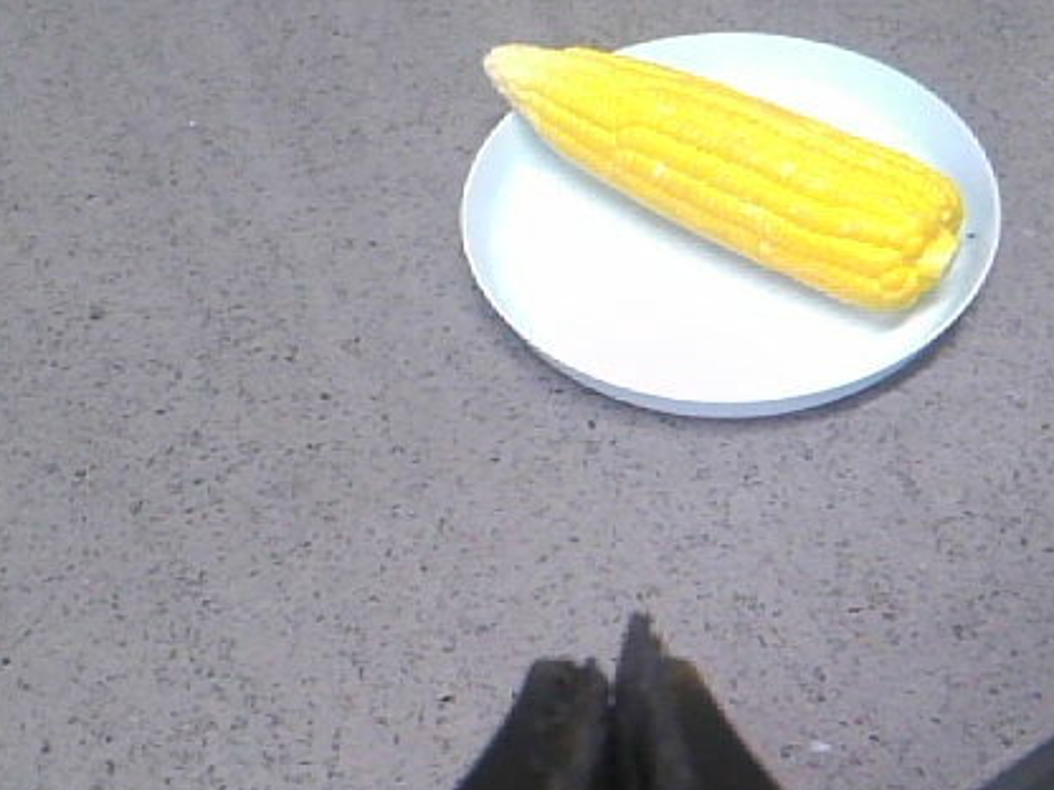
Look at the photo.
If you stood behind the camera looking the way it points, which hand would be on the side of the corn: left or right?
right
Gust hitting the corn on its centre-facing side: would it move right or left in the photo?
right
